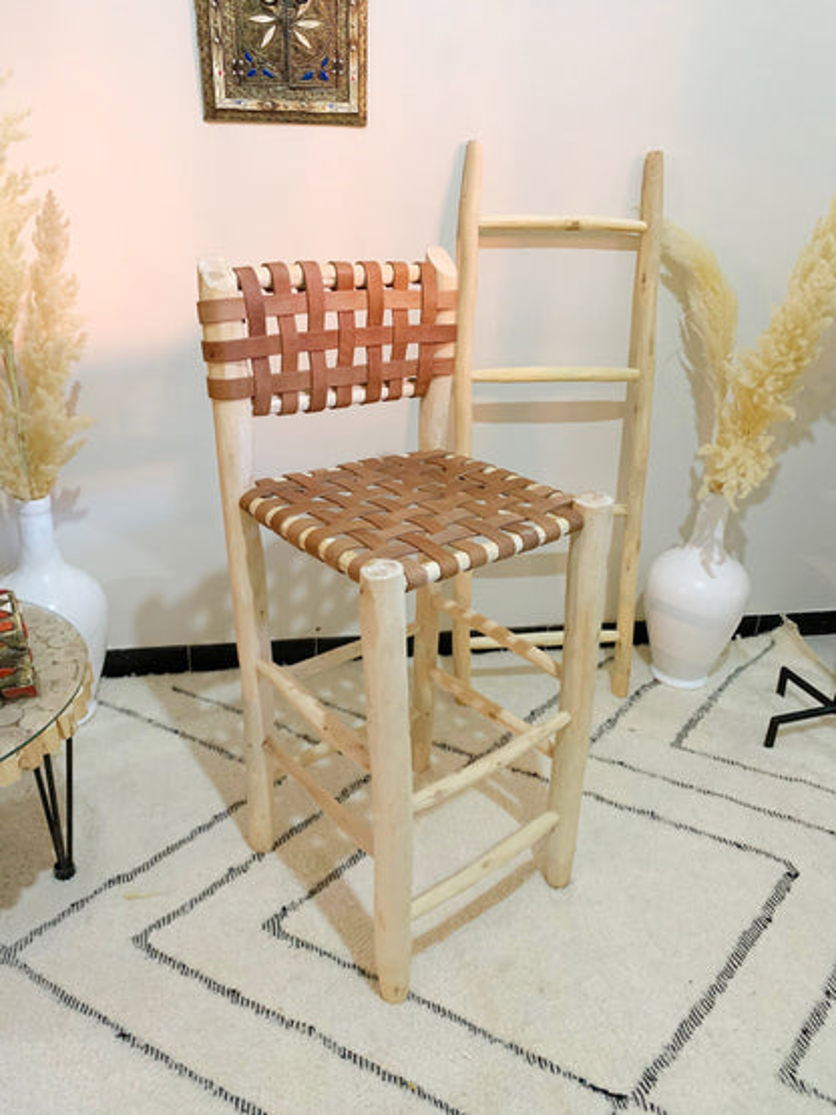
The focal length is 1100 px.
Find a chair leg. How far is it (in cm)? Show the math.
Location: (388, 766)
Opposite edges: (380, 561), (396, 999)
Apparent span = sqrt((396 - 380)**2 + (999 - 561)**2) = 438 px
Real span ~ 58.9 cm
Distance from the camera = focal length * real span / apparent span = 1100 * 58.9 / 438 = 147.9 cm
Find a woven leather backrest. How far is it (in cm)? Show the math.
Location: (332, 334)
Opposite edges: (203, 348), (453, 322)
Apparent span = sqrt((453 - 203)**2 + (348 - 322)**2) = 251 px
Real span ~ 38.7 cm
Distance from the camera = focal length * real span / apparent span = 1100 * 38.7 / 251 = 169.6 cm
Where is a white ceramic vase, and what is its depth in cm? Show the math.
Location: (694, 601)
Opposite edges: (678, 688), (718, 495)
Apparent span = sqrt((718 - 678)**2 + (688 - 495)**2) = 197 px
Real span ~ 42.2 cm
Distance from the camera = focal length * real span / apparent span = 1100 * 42.2 / 197 = 235.6 cm
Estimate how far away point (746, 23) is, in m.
2.144
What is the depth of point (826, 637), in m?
2.736
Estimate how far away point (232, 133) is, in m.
2.069
